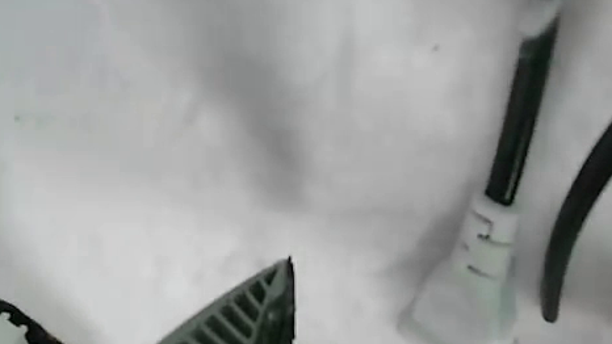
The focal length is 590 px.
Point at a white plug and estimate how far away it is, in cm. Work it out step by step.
Location: (459, 322)
Edges: (432, 274), (514, 324)
Size in pixels = √((514 − 432)² + (324 − 274)²) = 96 px
True size ≈ 1.9 cm
Distance from the camera = focal length × true size ÷ size in pixels = 590 × 1.9 ÷ 96 = 11.7 cm
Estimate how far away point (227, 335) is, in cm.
10.0
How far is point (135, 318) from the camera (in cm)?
19.3
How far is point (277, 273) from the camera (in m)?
0.112
